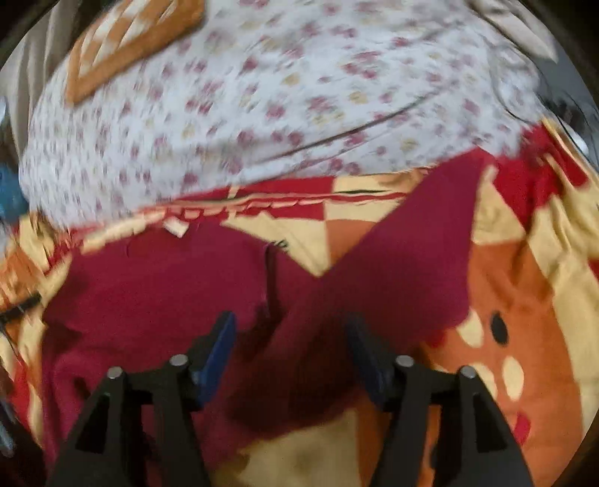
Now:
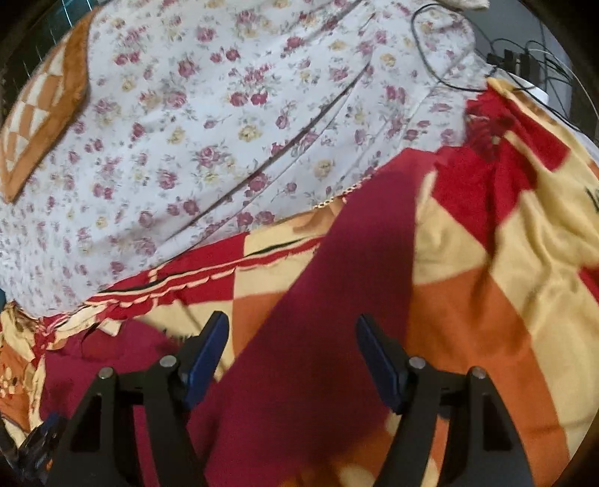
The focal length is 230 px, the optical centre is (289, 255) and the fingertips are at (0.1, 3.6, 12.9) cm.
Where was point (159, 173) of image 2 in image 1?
[268, 104]
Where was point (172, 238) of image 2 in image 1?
[263, 162]
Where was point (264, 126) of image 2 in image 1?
[371, 96]
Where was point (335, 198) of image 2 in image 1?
[414, 168]
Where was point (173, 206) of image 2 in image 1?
[278, 133]
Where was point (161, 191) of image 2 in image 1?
[267, 119]
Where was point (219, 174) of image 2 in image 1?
[327, 120]
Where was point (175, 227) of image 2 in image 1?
[270, 153]
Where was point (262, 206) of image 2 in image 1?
[353, 158]
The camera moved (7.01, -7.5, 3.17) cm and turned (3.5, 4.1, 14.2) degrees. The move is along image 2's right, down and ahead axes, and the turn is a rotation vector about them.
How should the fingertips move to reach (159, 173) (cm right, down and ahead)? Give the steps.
Same point in image 1: (268, 104)
Lens distortion: too large to triangulate
Depth ≈ 25.5 cm
Right of the camera ≈ -17.2 cm
Down from the camera ≈ -10.9 cm
Offset = (right, down, depth) − fingertips = (-17.2, -10.9, 25.5) − (0.1, 3.6, 12.9) = (-17.3, -14.5, 12.6) cm
Would the fingertips close on that exact spot? no
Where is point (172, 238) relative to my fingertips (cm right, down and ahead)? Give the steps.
Same point in image 1: (263, 162)
Lens distortion: too large to triangulate
Depth ≈ 28.6 cm
Right of the camera ≈ -16.1 cm
Down from the camera ≈ -2.4 cm
Offset = (right, down, depth) − fingertips = (-16.1, -2.4, 28.6) − (0.1, 3.6, 12.9) = (-16.2, -6.0, 15.7) cm
Would the fingertips close on that exact spot? no
